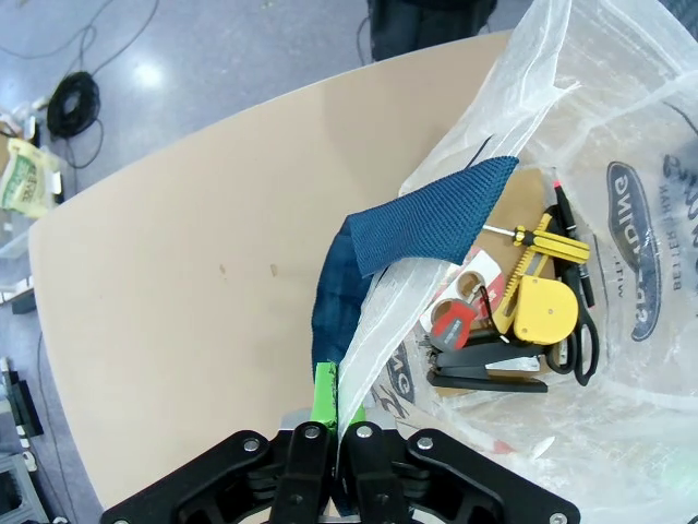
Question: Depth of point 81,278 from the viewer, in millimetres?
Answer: 445

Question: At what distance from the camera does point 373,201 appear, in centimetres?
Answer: 40.6

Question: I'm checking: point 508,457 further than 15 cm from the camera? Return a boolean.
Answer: true

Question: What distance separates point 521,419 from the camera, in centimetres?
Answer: 32.1

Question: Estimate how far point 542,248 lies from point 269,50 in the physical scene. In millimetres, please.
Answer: 1484

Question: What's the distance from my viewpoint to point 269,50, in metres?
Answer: 1.423

